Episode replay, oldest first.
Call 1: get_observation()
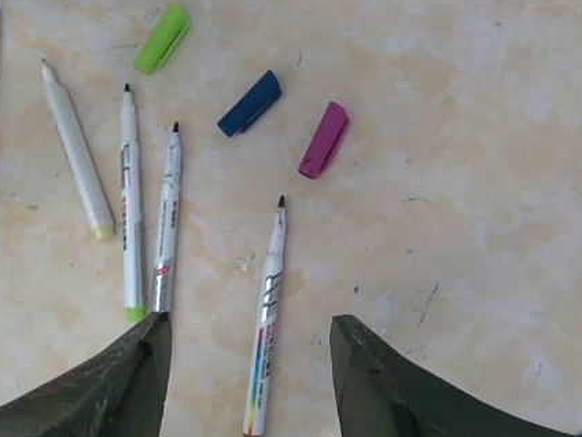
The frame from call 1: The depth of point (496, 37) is 307 mm.
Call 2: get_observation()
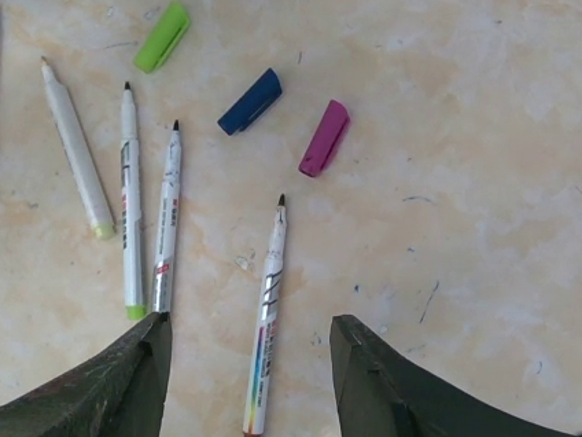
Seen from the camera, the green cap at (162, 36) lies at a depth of 305 mm.
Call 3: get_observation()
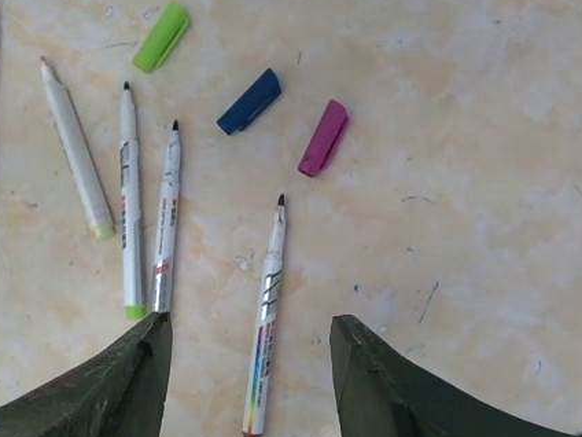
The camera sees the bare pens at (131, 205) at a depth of 293 mm.
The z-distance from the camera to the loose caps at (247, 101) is 298 mm.
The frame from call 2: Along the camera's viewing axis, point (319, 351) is 289 mm out.
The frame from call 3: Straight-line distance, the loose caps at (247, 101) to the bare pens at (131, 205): 86 mm.
